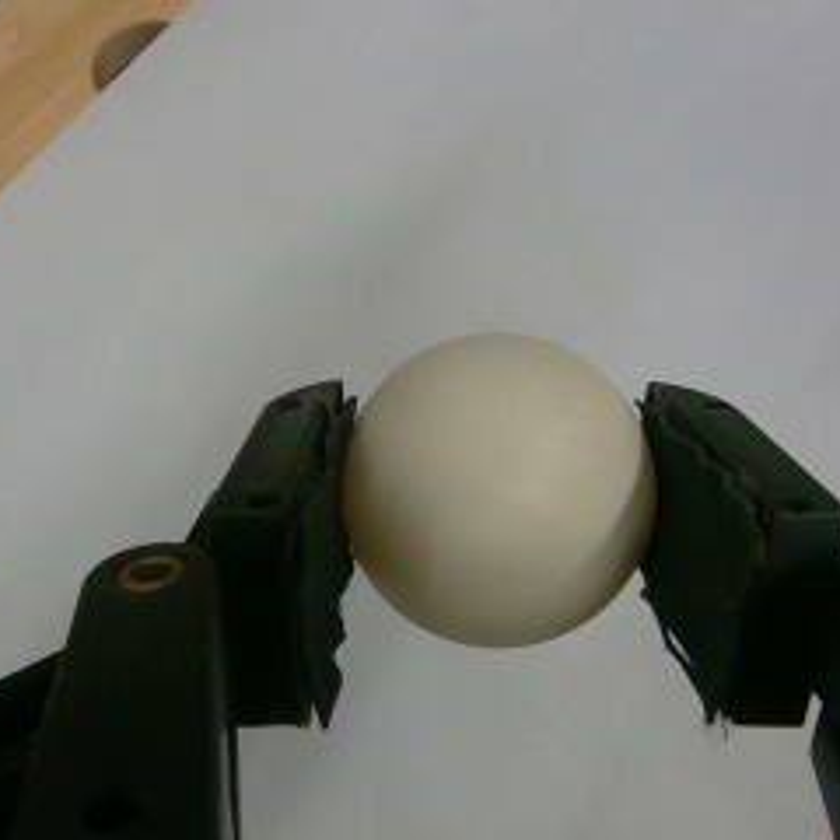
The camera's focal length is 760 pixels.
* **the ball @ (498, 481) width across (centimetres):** 3.8
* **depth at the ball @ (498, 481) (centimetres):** 8.5
